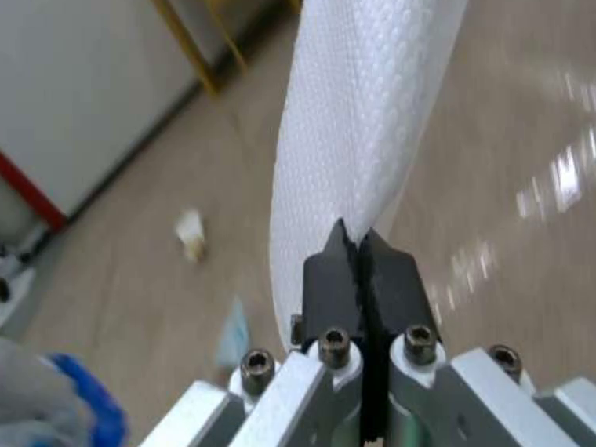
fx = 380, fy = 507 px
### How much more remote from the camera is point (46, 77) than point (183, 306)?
1.11 m

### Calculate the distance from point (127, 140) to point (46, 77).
0.44 m

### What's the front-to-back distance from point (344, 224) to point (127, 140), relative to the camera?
2.17 m

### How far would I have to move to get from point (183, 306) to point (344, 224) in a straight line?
0.95 m

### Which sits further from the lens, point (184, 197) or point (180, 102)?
point (180, 102)

